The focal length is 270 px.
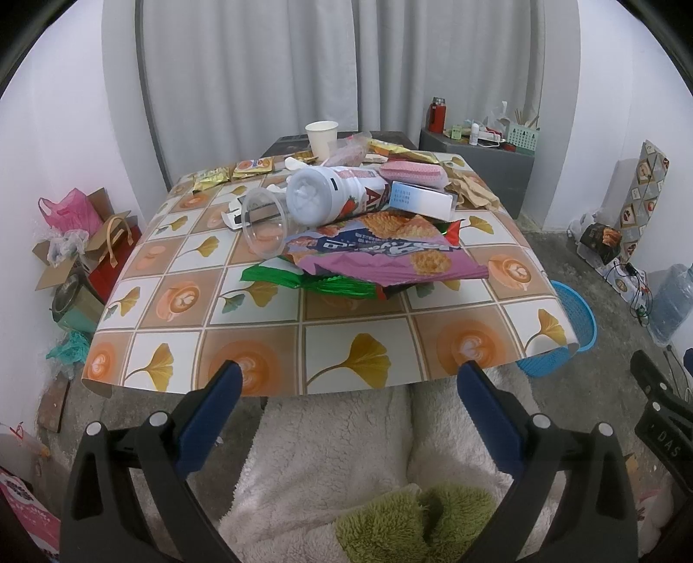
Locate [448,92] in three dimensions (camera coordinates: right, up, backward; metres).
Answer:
(0.532, 1.053, -1.029)

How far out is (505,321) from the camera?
0.792 feet

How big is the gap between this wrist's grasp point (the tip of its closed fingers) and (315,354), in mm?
101

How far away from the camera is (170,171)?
1121 millimetres

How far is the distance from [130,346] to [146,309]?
5.7cm

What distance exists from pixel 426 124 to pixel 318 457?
1.46 metres

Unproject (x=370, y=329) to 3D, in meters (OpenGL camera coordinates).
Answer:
(0.022, -0.033, -0.244)

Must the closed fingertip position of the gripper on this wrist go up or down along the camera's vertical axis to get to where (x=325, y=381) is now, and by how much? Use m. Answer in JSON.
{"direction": "down", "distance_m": 0.037}

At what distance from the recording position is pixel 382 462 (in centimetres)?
21.1

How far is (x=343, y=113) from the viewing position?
1.00 metres

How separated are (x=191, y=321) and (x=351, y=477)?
22.4 cm

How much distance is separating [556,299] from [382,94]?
118.3 cm

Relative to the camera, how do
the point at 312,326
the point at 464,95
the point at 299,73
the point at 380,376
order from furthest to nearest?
the point at 464,95
the point at 299,73
the point at 312,326
the point at 380,376

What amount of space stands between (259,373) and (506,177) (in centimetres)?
142.4

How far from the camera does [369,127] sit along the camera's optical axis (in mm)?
1056

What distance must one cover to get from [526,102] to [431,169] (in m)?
1.52

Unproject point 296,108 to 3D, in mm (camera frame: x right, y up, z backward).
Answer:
(-232, 849, -1004)

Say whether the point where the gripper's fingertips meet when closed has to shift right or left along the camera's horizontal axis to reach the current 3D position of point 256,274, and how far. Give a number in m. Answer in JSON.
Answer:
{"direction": "left", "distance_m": 0.075}

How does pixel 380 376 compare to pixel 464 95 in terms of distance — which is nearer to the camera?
pixel 380 376

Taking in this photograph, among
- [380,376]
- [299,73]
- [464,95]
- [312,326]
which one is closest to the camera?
[380,376]

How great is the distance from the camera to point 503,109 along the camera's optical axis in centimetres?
97.9

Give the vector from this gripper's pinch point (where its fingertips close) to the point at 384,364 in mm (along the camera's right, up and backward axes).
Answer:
(32, -25, -87)

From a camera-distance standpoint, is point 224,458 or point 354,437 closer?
point 354,437

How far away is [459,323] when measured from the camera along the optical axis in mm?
243

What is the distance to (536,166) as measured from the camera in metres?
1.11

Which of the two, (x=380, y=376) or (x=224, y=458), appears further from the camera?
(x=224, y=458)

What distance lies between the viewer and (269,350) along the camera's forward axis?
229 millimetres
